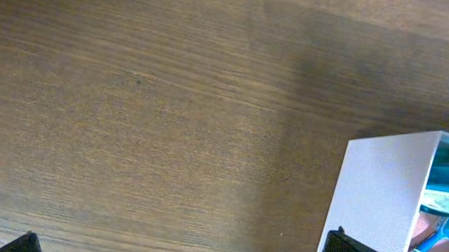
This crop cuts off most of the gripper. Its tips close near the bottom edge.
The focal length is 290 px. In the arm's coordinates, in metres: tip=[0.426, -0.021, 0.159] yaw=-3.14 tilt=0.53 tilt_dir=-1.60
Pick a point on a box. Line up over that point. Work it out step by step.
Box: at (387, 162)
Spot straight below the gripper: (180, 196)
Offset right in the picture ≈ 0.150 m
Offset up in the picture ≈ 0.031 m
Picture right, in the arm's axes = (cos(yaw), sin(yaw)) = (cos(-3.14), sin(-3.14)) = (-1.000, -0.002)
Picture up, in the arm's axes = (-sin(yaw), cos(yaw)) = (0.002, -1.000)
Move = offset right × picture right + offset up × picture up = 0.150 × (-1.000, -0.002) + 0.031 × (0.002, -1.000) = (-0.150, -0.031) m
Goal = tip + move = (0.426, -0.021) + (-0.150, -0.031) = (0.276, -0.052) m
Distance to move = √((-0.150)² + (-0.031)²) = 0.153 m
Already lined up (within 0.02 m)? 0.153 ≥ 0.02, so no
